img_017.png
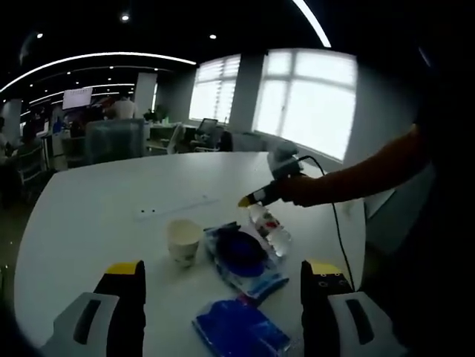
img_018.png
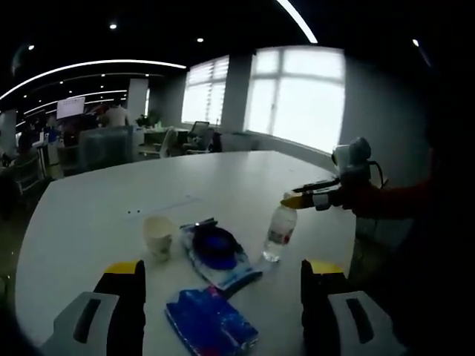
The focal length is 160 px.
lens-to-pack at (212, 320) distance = 0.17 m
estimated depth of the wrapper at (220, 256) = 0.33 m
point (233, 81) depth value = 2.71 m
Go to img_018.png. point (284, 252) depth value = 0.37 m
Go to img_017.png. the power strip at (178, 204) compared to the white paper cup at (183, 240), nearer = The white paper cup
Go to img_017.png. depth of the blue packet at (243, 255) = 0.33 m
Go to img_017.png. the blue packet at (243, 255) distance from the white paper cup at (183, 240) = 0.14 m
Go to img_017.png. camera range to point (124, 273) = 0.07 m
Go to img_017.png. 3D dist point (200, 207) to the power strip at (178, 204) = 0.07 m
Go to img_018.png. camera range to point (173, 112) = 4.35 m
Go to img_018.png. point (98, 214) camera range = 0.39 m
